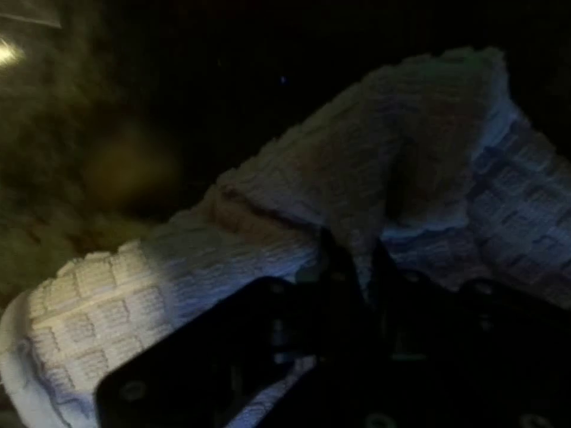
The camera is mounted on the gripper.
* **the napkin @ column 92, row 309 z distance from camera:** 0.155 metres.
